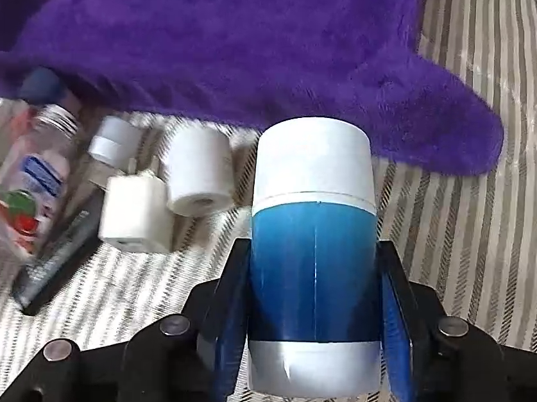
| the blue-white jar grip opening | 3.3 cm. |
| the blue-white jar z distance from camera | 9.0 cm. |
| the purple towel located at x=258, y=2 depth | 22.9 cm. |
